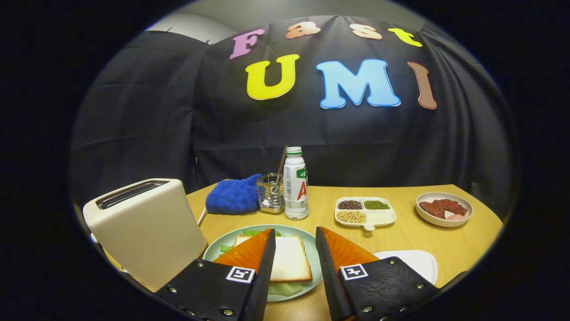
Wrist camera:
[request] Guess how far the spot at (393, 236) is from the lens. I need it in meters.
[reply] ~0.219 m
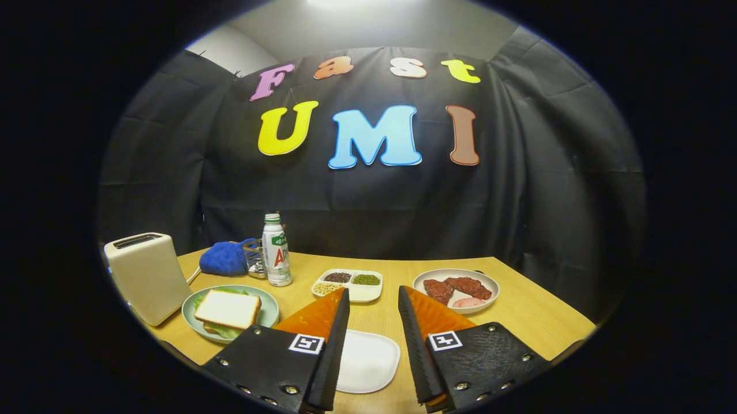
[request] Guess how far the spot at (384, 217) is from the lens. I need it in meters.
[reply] ~0.681 m
